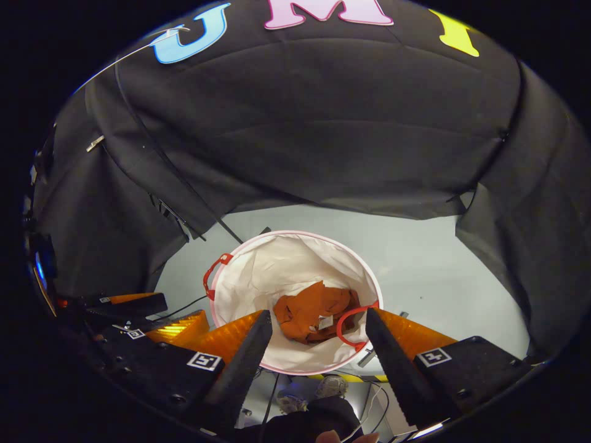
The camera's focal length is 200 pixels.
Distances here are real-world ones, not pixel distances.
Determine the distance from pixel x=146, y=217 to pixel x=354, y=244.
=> 117.5cm
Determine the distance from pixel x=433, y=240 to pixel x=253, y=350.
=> 101.9cm
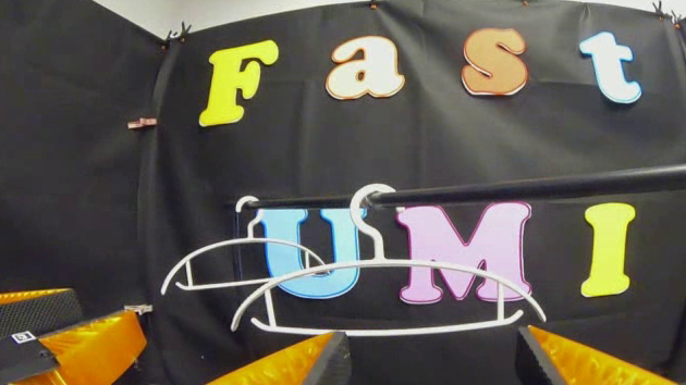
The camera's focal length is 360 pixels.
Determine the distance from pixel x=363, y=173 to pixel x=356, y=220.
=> 57.0cm
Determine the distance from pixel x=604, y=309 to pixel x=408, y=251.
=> 58.4cm
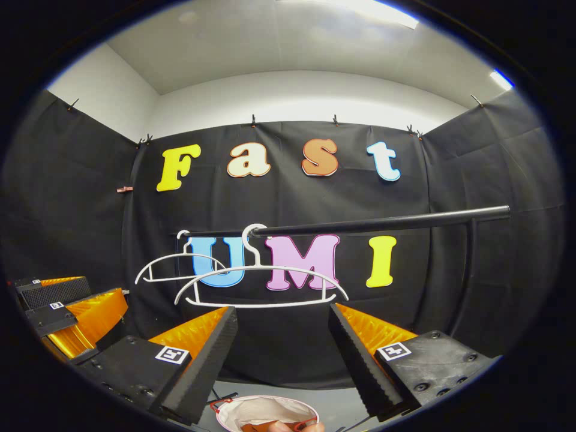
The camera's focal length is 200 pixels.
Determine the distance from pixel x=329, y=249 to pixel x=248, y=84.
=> 179.3cm
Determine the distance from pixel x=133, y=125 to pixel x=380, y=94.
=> 237.4cm
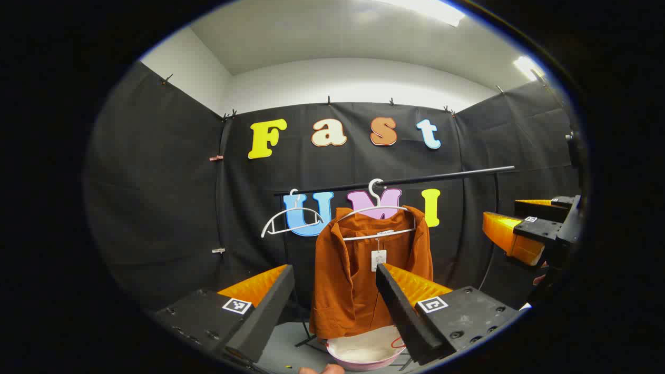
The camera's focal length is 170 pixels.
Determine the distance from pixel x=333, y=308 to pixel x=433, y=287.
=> 51.6cm
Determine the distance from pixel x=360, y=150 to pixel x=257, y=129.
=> 75.5cm
